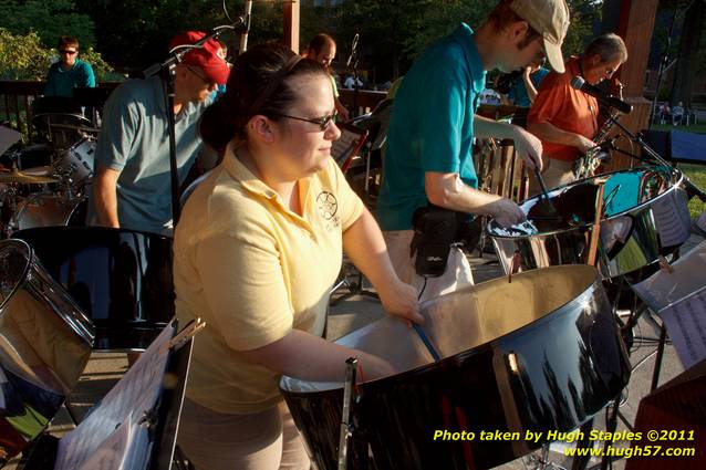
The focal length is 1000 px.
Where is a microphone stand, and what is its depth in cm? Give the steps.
Pixel: (168, 98)
Opposite edges: (173, 225), (210, 30)
Apparent span = sqrt((210 - 173)**2 + (225 - 30)**2) = 198 px
Real span ~ 64.7 cm
Distance = focal length * real span / apparent span = 1000 * 64.7 / 198 = 326.8 cm
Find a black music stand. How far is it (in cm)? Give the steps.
Pixel: (344, 160)
Opposite edges: (349, 125), (349, 295)
Apparent span = 295 - 125 = 170 px
Real span ~ 77.8 cm
Distance = focal length * real span / apparent span = 1000 * 77.8 / 170 = 457.6 cm
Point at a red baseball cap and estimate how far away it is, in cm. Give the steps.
Pixel: (204, 55)
Opposite edges: (179, 34), (227, 77)
Apparent span = sqrt((227 - 179)**2 + (77 - 34)**2) = 64 px
Real span ~ 23.0 cm
Distance = focal length * real span / apparent span = 1000 * 23.0 / 64 = 359.4 cm
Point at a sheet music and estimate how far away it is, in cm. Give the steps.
Pixel: (672, 218)
Opposite edges: (670, 191), (674, 246)
Apparent span = sqrt((674 - 670)**2 + (246 - 191)**2) = 55 px
Real span ~ 17.3 cm
Distance = focal length * real span / apparent span = 1000 * 17.3 / 55 = 314.5 cm
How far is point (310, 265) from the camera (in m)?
2.45
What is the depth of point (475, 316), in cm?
265.5
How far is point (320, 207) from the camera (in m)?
2.55
